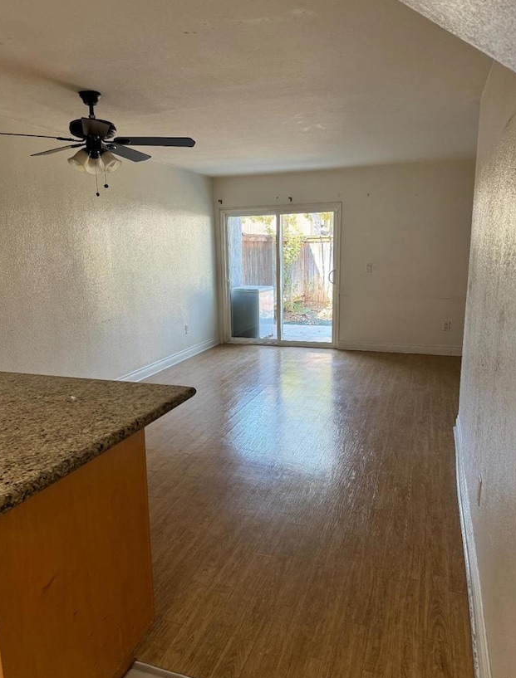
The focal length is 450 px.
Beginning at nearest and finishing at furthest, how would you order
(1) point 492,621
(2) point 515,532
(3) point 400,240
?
(2) point 515,532 → (1) point 492,621 → (3) point 400,240

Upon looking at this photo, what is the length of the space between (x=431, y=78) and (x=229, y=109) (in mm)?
1362

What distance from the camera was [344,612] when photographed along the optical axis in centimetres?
173

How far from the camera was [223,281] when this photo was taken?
22.2 feet

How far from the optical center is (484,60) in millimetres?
2439

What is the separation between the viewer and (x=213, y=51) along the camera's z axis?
2.31 m

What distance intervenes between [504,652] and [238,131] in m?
3.84

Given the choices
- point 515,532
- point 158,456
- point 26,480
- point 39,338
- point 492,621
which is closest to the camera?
point 26,480

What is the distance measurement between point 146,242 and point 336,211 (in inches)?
102

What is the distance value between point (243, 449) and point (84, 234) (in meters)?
2.45

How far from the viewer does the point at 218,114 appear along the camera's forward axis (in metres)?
3.40

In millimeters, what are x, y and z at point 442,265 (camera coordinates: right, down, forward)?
(2332, -935, 5728)

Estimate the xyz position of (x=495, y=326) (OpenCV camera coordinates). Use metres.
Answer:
(0.90, -0.05, 1.71)

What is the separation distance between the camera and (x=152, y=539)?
7.16 feet

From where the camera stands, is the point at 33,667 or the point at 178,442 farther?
the point at 178,442

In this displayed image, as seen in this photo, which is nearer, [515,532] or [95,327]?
[515,532]

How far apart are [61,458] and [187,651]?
98 centimetres

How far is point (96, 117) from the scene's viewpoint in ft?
11.2

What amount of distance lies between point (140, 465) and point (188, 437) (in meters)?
1.96

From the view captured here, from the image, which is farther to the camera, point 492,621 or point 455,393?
point 455,393

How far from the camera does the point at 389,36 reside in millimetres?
2160

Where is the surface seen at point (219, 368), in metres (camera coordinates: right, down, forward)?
(-0.46, 0.35, 5.46)

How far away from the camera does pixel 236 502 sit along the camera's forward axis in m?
2.51
